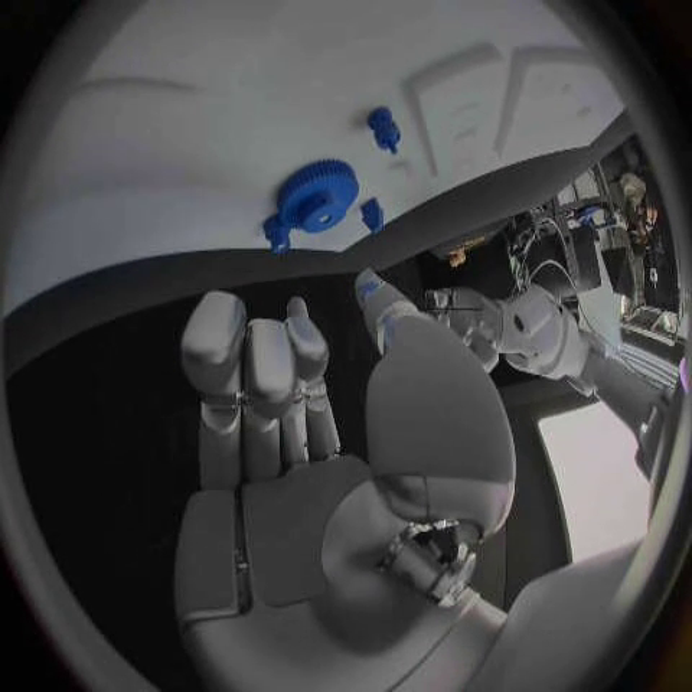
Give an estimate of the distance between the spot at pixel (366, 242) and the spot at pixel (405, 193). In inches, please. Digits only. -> 6.3
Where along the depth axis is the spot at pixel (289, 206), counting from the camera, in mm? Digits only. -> 114
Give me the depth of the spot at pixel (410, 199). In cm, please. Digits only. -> 19.4
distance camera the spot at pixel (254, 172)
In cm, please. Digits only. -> 8.5
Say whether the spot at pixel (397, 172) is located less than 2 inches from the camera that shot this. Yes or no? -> no
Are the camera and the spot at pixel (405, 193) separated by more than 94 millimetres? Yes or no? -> yes
